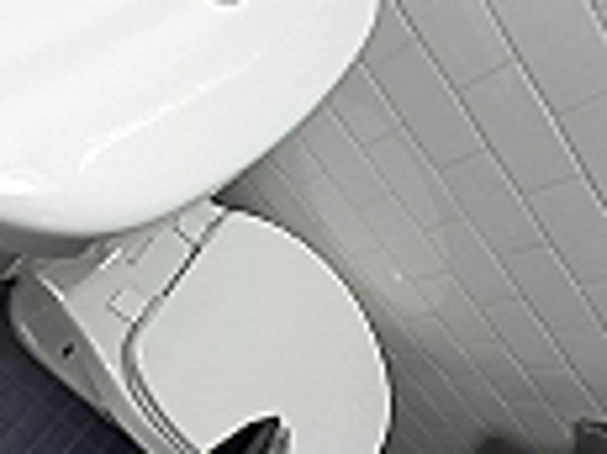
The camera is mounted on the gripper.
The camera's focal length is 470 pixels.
Point (583, 393) is how far from the camera?
(1) 42.0 inches
(2) 28.5 inches
2
How far does the camera sit from point (440, 155)?
(1) 41.4 inches
(2) 23.9 inches
2
Please compare point (493, 424) and the toilet lid at (266, 345) and say which is nearer to the camera.
(1) the toilet lid at (266, 345)
(2) point (493, 424)
1
